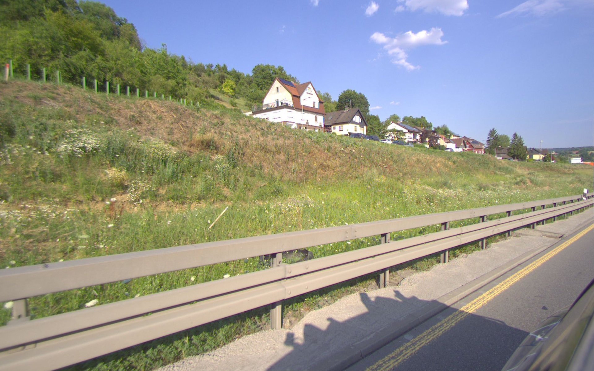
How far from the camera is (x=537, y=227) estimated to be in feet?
32.8

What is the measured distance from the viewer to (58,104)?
12.7m

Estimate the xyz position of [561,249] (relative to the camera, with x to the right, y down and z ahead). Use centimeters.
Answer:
(605, 146, 690)

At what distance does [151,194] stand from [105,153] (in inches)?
84.9

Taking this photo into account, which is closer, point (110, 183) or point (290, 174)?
point (110, 183)

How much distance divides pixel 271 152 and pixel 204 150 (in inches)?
199

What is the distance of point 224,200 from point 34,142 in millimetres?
5848

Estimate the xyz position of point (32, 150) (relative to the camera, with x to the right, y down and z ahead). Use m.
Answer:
(-7.63, -0.89, 9.01)

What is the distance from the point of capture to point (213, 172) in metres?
13.2

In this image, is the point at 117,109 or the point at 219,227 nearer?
the point at 219,227

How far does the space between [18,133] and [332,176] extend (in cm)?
1515

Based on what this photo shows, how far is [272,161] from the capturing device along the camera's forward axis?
1757 cm

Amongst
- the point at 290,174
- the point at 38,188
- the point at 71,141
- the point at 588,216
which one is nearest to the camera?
the point at 38,188

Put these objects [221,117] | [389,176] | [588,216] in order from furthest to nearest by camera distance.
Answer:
1. [389,176]
2. [221,117]
3. [588,216]

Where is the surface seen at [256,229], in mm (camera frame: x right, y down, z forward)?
(-941, 1187, 7903)

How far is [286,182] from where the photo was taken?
15848 mm

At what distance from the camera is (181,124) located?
15548mm

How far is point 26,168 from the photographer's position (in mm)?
8360

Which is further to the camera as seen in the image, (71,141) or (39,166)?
(71,141)

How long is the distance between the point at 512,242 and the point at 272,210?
6478 millimetres

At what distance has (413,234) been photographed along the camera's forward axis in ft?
28.2

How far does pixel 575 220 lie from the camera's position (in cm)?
1161

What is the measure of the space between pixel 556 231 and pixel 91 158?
1486 centimetres
